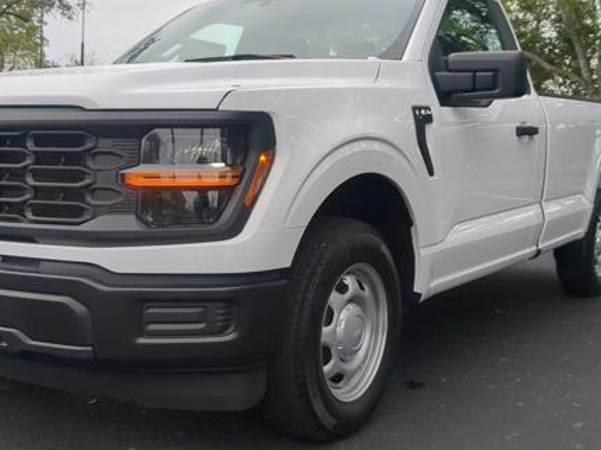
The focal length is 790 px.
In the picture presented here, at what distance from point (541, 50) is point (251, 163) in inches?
790

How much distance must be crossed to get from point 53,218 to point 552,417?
2352 millimetres

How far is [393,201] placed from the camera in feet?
11.6

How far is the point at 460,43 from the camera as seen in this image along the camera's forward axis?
4.36 m

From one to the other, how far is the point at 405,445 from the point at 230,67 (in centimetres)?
165

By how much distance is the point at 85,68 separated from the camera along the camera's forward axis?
3.18 metres

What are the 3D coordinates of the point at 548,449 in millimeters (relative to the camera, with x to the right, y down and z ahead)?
(994, 902, 3274)

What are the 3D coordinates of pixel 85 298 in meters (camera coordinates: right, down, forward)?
(-0.70, 0.24, 2.55)

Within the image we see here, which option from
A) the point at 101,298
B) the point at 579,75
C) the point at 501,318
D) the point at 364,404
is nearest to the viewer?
the point at 101,298

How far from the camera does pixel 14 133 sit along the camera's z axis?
8.89 feet

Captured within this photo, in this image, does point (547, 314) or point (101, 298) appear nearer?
point (101, 298)

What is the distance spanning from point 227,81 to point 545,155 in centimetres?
279

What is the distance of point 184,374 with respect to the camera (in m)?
2.71

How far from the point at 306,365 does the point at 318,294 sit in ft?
0.86

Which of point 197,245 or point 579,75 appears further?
point 579,75

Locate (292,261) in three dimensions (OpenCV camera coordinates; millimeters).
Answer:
(-30, 128, 2802)

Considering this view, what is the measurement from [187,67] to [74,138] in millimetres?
480

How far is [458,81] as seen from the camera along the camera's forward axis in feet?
12.2

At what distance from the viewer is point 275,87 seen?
280 centimetres

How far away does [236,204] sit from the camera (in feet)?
8.61

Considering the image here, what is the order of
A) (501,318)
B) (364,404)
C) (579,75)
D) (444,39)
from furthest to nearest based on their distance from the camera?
1. (579,75)
2. (501,318)
3. (444,39)
4. (364,404)

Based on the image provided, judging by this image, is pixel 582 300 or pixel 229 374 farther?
pixel 582 300

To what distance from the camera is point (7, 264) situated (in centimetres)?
269
